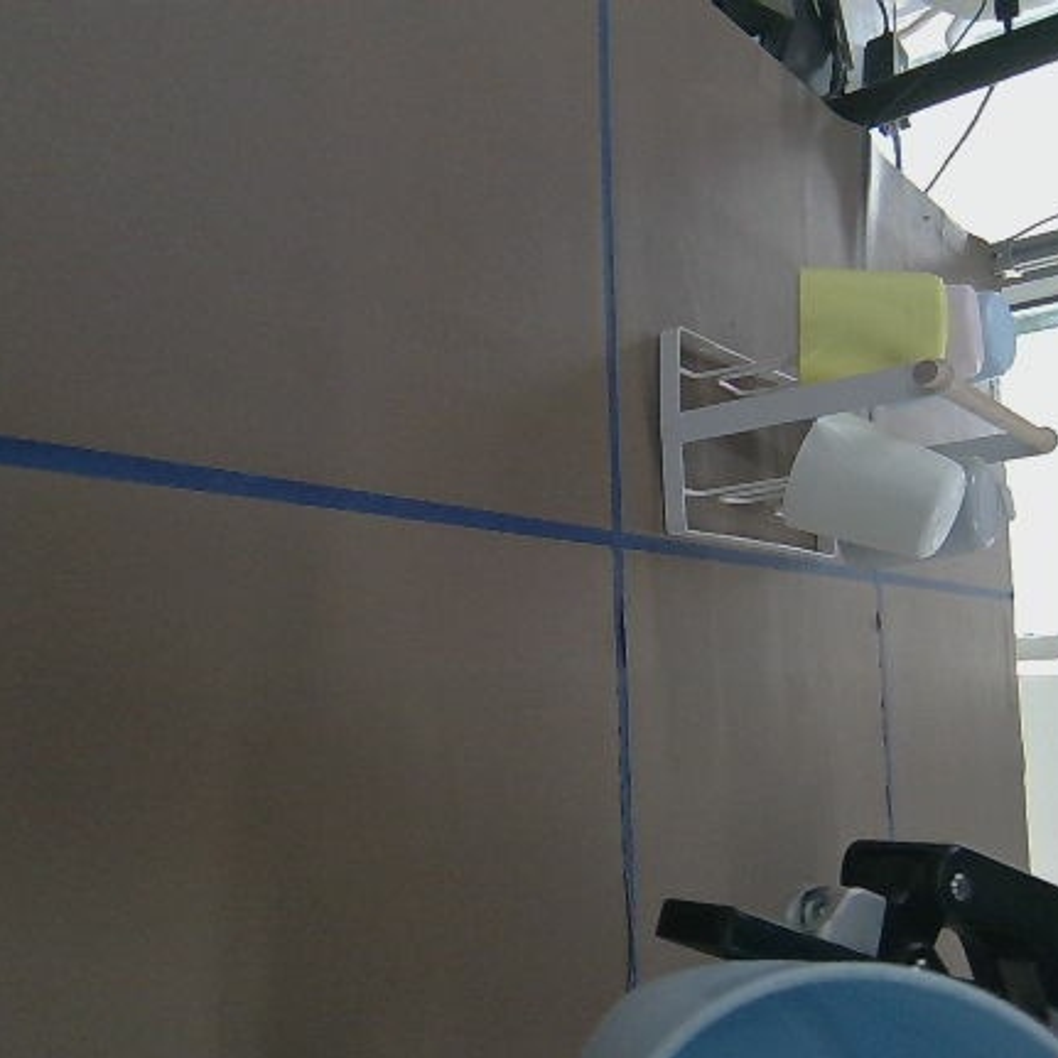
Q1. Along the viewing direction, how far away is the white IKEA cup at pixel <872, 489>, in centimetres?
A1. Approximately 63.6 centimetres.

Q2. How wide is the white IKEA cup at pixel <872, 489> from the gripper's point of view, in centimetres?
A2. Approximately 6.1 centimetres.

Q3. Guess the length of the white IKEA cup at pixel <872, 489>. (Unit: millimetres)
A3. Approximately 92 millimetres.

